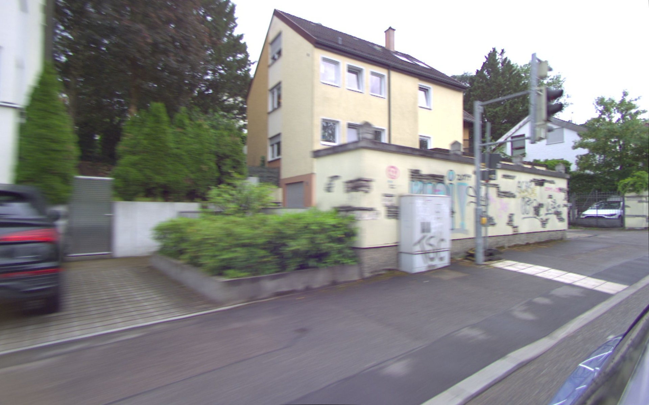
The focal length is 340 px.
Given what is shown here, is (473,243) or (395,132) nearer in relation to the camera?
(473,243)

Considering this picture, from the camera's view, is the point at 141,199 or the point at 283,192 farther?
the point at 283,192

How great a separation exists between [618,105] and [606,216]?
9241 millimetres

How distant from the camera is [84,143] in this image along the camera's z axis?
82.7ft

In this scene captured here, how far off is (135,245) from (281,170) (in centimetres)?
880

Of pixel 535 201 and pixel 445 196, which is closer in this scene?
pixel 445 196

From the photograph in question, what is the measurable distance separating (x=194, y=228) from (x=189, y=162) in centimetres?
511

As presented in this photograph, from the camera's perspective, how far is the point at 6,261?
3.48 metres

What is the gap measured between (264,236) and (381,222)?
2.31 m

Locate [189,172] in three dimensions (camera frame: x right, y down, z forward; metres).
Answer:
(-3.98, -0.75, 10.21)

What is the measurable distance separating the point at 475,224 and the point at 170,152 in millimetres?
8457

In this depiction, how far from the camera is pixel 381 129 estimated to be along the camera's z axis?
16656 millimetres

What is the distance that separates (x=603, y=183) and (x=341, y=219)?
25784mm

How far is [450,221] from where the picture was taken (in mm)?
6850

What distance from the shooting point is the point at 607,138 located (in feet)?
73.2

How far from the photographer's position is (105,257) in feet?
29.5

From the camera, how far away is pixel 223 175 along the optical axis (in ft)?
36.0

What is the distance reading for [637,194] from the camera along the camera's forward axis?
685 inches

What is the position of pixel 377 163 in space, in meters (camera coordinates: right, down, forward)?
(1.09, -0.63, 6.32)

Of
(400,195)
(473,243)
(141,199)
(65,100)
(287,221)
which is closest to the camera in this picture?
(287,221)

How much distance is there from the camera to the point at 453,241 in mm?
7617

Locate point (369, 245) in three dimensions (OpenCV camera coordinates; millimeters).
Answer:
(898, 831, 6126)

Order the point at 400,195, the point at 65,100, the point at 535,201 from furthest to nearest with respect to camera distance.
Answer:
the point at 535,201 → the point at 65,100 → the point at 400,195
